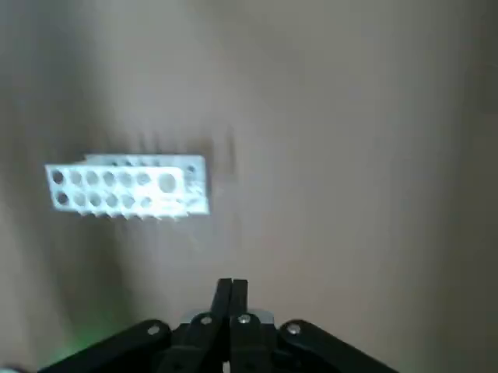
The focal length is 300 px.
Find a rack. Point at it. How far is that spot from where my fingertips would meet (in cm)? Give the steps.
Where the fingertips would meet: pixel (233, 293), depth: about 15.6 cm
Rack: pixel (129, 189), depth: about 43.3 cm
Forward = object depth - fingertip depth = 43.3 - 15.6 = 27.7 cm
Right of the fingertips: about -16.5 cm
Down from the fingertips: about -5.1 cm
Straight-line distance = sqrt(forward^2 + right^2 + down^2) = sqrt(27.7^2 + (-16.5)^2 + (-5.1)^2) = 32.6 cm
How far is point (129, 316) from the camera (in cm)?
62.1
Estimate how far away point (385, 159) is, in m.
0.440
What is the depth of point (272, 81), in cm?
44.3
